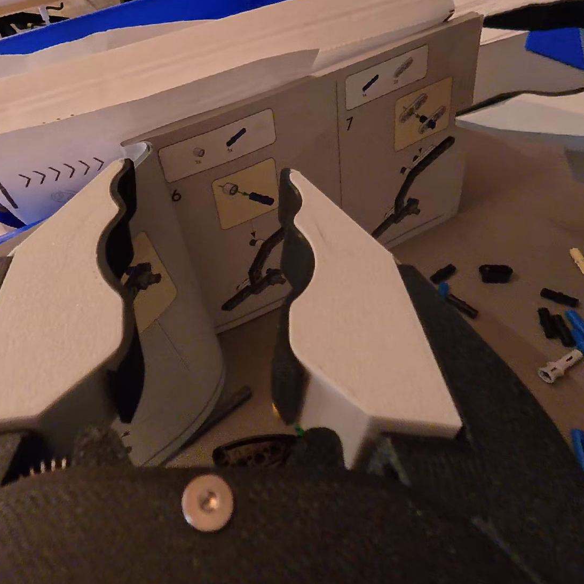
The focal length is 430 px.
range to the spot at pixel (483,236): 0.30 m.
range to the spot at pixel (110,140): 0.15 m.
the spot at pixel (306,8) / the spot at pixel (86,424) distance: 0.19 m.
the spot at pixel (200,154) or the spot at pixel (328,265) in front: The spot at pixel (328,265).
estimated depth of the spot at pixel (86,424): 0.07 m.
